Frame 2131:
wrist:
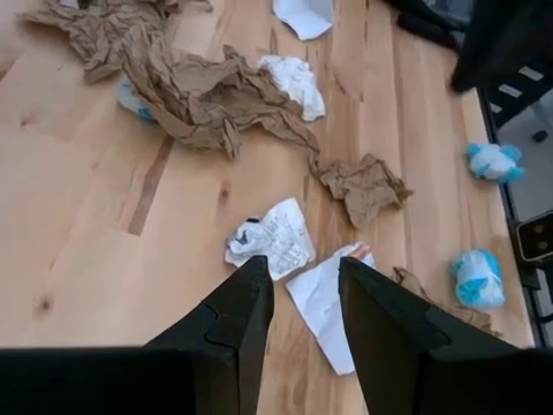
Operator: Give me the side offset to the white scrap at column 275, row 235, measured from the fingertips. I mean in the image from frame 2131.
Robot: Left by 0.8 centimetres
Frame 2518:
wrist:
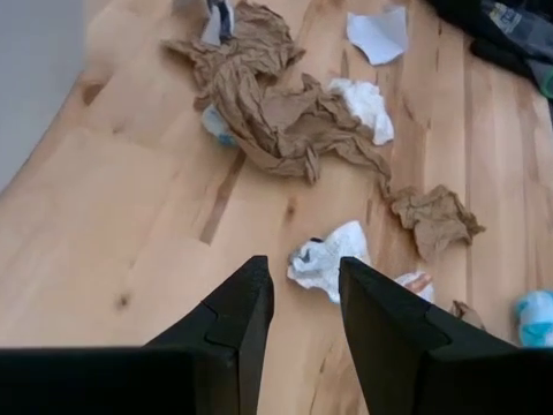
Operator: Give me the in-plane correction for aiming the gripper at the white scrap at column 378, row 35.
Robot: Right by 11.9 centimetres, up by 10.4 centimetres
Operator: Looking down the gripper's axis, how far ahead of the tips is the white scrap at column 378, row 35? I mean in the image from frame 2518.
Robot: Approximately 40.9 centimetres
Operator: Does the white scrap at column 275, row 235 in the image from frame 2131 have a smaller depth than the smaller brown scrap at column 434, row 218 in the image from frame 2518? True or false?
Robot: True
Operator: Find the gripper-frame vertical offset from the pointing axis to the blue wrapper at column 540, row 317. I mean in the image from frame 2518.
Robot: Down by 13.2 centimetres
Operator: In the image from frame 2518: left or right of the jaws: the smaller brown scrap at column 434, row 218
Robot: Right
